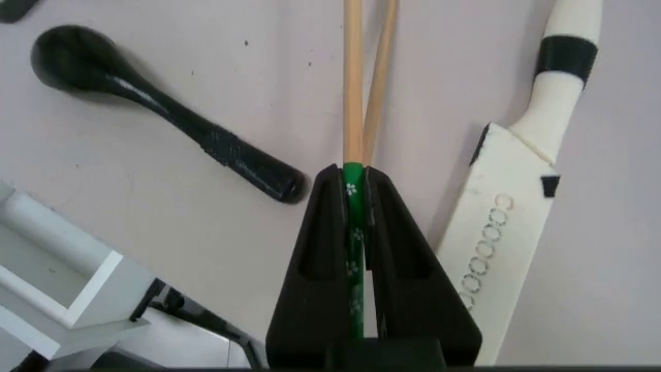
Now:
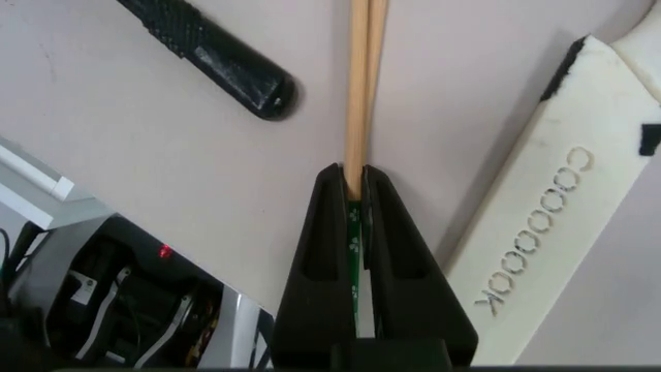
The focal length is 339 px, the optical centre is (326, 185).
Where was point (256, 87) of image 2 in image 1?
[277, 181]
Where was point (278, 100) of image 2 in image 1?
[294, 188]
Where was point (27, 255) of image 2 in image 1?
out of view
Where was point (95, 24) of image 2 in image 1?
[163, 152]
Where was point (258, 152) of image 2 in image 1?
[278, 230]
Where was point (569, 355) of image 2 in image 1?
out of view
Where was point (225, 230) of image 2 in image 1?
[253, 295]
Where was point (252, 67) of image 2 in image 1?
[274, 168]
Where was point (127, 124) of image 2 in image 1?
[180, 217]
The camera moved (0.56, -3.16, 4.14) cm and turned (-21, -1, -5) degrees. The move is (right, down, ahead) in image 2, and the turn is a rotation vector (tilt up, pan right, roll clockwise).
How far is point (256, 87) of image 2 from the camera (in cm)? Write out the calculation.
In image 1: (277, 181)
Lens distortion: small
With the camera's turn undone = (277, 181) rotated by (21, 1, 5) degrees = (286, 46)
Disparity in y = 46 − 87 = -41 px
Pixels from centre = 46 − 185 = -139 px
Depth = (focal length × move down − pixels from centre × move ahead) / disparity = (339 × (-3.16) − (-139) × 4.14) / (-41) = (-1071.24 − (-575.46)) / (-41) = -495.78 / (-41) = 12.1 cm
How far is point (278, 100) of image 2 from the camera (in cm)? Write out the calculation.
In image 1: (294, 188)
Lens distortion: small
With the camera's turn undone = (294, 188) rotated by (21, 1, 5) degrees = (304, 56)
Disparity in y = 56 − 100 = -44 px
Pixels from centre = 56 − 185 = -129 px
Depth = (focal length × move down − pixels from centre × move ahead) / disparity = (339 × (-3.16) − (-129) × 4.14) / (-44) = (-1071.24 − (-534.06)) / (-44) = -537.18 / (-44) = 12.2 cm
